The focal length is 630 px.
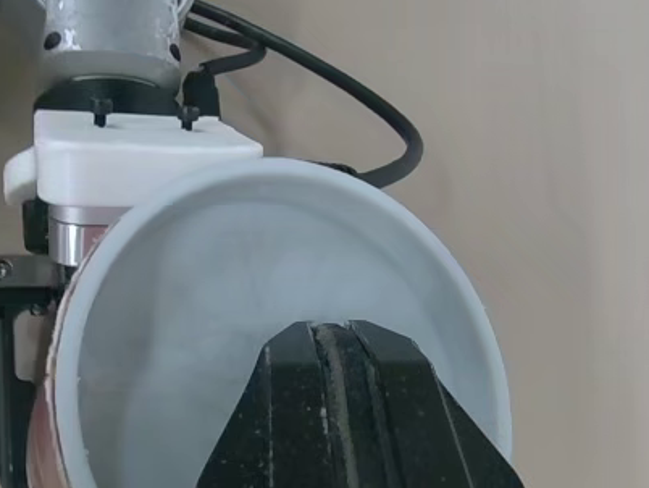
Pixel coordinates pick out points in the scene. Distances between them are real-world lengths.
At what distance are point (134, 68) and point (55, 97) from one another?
0.024 m

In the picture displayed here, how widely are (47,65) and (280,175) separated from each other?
11.1 centimetres

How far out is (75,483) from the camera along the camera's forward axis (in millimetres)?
75

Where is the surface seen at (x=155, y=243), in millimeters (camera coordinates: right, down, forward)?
(-26, 0, 97)

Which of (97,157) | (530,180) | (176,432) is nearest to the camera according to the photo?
(176,432)

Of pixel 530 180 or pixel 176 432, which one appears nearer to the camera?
pixel 176 432

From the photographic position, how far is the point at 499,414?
0.329ft

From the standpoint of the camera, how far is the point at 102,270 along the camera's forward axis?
0.288ft

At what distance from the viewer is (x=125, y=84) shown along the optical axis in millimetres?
181

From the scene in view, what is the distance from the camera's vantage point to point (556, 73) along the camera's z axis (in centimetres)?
38.7

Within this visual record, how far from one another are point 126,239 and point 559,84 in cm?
35.0

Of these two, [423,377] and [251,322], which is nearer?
[423,377]

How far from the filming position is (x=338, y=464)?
0.061 meters

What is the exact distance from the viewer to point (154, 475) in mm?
92

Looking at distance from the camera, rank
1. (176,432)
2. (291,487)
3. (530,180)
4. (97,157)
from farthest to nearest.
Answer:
1. (530,180)
2. (97,157)
3. (176,432)
4. (291,487)

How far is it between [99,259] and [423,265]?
5.4 centimetres

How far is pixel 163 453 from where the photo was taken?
95 millimetres

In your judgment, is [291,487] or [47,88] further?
[47,88]

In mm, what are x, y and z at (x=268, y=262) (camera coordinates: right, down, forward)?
(-9, 3, 106)

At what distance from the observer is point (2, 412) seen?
15.9 cm

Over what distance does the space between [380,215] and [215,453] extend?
2.13 inches

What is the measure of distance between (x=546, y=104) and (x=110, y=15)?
0.271 meters

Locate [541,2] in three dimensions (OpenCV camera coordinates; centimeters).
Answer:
(13.3, -14.8, 40.7)
